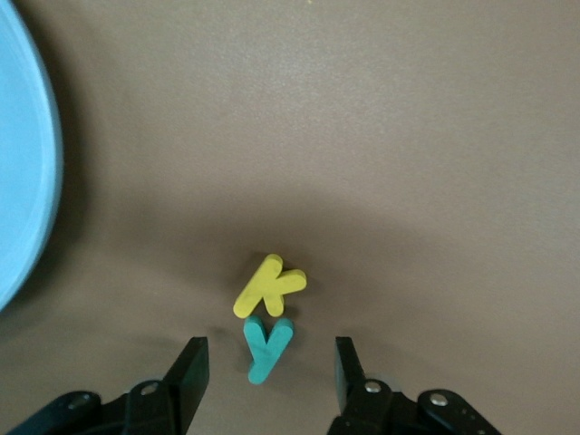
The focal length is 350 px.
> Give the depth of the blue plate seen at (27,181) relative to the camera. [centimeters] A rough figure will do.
15 cm
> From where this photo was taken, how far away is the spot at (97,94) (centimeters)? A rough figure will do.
15 cm
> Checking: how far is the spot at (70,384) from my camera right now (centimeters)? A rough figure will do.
18 cm
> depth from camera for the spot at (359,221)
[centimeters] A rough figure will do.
16 cm
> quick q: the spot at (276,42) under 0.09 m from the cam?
nope
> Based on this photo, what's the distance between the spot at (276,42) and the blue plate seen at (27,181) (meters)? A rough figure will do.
0.12 m
